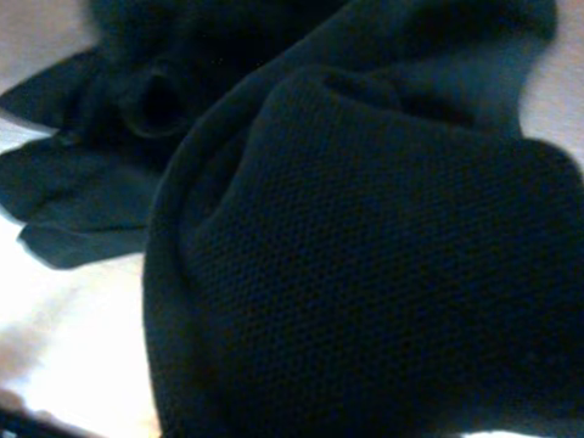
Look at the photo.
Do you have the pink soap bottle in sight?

No.

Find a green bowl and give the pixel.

Not in frame.

Give me the depth of the black fabric at x=387, y=268.

0.065 m.

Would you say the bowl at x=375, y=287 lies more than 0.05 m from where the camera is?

No bowl visible.

